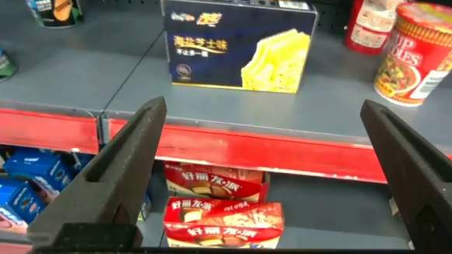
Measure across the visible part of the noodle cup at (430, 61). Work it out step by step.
Physical size ~ 12.2 cm
Opposite edges: (417, 105), (448, 7)
Size in the image = sqrt((448 - 417)**2 + (105 - 7)**2) = 103 px
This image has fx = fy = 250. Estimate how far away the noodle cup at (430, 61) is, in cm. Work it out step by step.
Distance = focal length * physical size / size in the image = 250 * 12.2 / 103 = 29.6 cm
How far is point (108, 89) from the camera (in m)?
0.299
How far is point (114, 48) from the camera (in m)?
0.371
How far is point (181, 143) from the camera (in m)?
0.270
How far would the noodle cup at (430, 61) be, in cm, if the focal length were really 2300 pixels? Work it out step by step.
Distance = focal length * physical size / size in the image = 2300 * 12.2 / 103 = 272.4 cm
